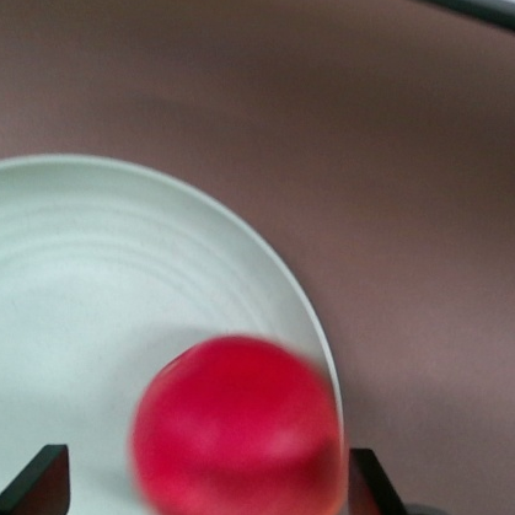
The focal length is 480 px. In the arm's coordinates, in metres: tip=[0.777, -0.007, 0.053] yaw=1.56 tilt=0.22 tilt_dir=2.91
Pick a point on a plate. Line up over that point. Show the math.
Plate: at (32, 309)
Going straight down, the gripper lands at: (212, 458)
Error right in the image ≈ -0.081 m
Error up in the image ≈ 0.055 m
Image right, in the arm's axes = (cos(yaw), sin(yaw)) = (cos(1.56), sin(1.56)) = (0.011, 1.000)
Image up, in the arm's axes = (-sin(yaw), cos(yaw)) = (-1.000, 0.011)
Move = error right × image right + error up × image up = -0.081 × (0.011, 1.000) + 0.055 × (-1.000, 0.011) = (-0.056, -0.080) m
New position = tip + move = (0.777, -0.007) + (-0.056, -0.080) = (0.721, -0.087) m
Distance to move = √((-0.056)² + (-0.080)²) = 0.098 m
Already lined up (within 0.02 m)? 0.098 ≥ 0.02, so no
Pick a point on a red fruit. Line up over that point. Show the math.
Red fruit: at (239, 466)
Going straight down, the gripper lands at: (212, 458)
Error right in the image ≈ 0.008 m
Error up in the image ≈ 0.000 m
Image right, in the arm's axes = (cos(yaw), sin(yaw)) = (cos(1.56), sin(1.56)) = (0.011, 1.000)
Image up, in the arm's axes = (-sin(yaw), cos(yaw)) = (-1.000, 0.011)
Move = error right × image right + error up × image up = 0.008 × (0.011, 1.000) + 0.000 × (-1.000, 0.011) = (0.000, 0.008) m
New position = tip + move = (0.777, -0.007) + (0.000, 0.008) = (0.777, 0.001) m
Distance to move = √(0.000² + 0.008²) = 0.008 m
Already lined up (within 0.02 m)? 0.008 < 0.02, so yes
